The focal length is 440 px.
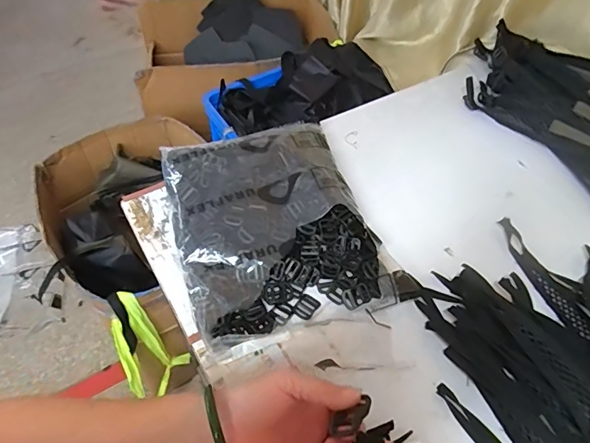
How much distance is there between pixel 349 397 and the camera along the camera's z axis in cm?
32.9

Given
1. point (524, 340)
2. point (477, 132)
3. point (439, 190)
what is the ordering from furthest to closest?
point (477, 132), point (439, 190), point (524, 340)

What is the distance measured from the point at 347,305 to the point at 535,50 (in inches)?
26.11

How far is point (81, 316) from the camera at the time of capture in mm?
1354

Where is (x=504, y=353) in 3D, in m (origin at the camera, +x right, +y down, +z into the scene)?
(0.245, 0.154, 0.508)

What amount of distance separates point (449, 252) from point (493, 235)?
0.07m

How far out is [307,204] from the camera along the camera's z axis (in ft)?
2.02

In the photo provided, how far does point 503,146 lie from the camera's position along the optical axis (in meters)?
0.76

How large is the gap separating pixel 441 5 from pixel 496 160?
0.52 metres

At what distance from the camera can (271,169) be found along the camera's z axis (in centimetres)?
64.4

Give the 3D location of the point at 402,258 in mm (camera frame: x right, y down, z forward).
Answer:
(151, 52, 613)

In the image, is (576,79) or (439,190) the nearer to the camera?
(439,190)

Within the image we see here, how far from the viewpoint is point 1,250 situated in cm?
136.7

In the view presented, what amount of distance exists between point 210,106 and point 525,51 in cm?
68.8

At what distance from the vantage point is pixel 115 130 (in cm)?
112.8

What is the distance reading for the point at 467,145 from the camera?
759 mm

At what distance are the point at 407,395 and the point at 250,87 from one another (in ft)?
2.80

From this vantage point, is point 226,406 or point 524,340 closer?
point 226,406

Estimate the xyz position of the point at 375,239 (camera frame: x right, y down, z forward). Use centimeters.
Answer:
(10.9, 2.4, 59.2)

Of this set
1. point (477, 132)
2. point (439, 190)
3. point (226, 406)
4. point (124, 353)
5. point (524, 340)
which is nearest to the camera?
point (226, 406)

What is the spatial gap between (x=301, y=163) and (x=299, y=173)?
0.02 meters

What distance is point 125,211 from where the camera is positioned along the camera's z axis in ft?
2.17

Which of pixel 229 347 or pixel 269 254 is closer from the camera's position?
pixel 229 347
